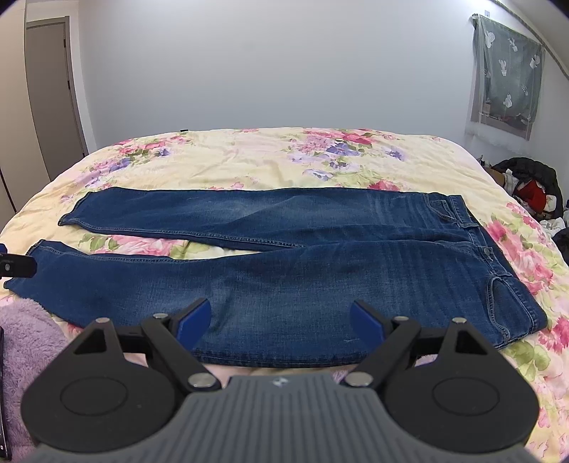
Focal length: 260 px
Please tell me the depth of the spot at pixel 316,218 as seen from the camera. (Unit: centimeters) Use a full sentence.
In this image, the depth of the spot at pixel 316,218 is roughly 52.6 centimeters.
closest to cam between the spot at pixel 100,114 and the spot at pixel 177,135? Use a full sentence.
Between the spot at pixel 100,114 and the spot at pixel 177,135, the one that comes first in depth is the spot at pixel 177,135.
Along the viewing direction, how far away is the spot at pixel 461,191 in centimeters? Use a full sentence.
By my estimate, the spot at pixel 461,191 is 59.8 centimeters from the camera.
